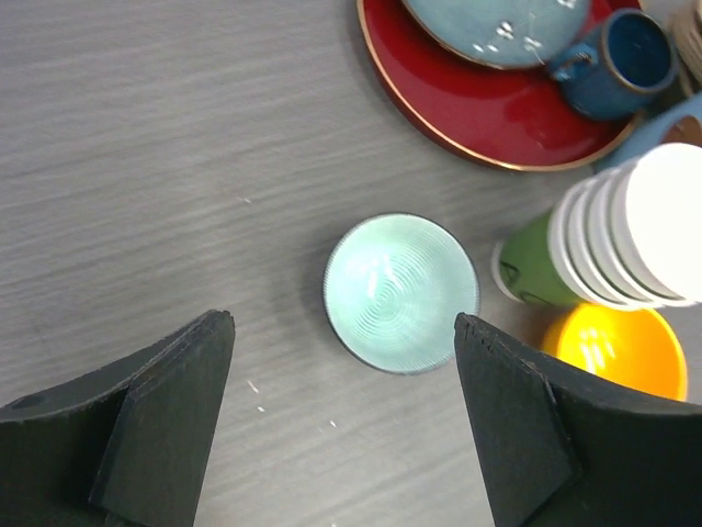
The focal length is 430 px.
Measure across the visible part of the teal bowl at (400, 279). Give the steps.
Actual span ≈ 10.9 cm
Edge pixels: (362, 360), (435, 224)
Span in the image = √((435 − 362)² + (360 − 224)²) = 154 px
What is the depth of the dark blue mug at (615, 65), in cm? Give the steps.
Actual span ≈ 7.9 cm
Edge pixels: (590, 33), (645, 104)
Span in the image = √((645 − 590)² + (104 − 33)²) = 90 px
Distance from the camera = focal length × actual span ÷ span in the image = 430 × 7.9 ÷ 90 = 37.7 cm
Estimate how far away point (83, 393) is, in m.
0.077
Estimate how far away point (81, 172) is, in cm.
32.3
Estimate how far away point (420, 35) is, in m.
0.397
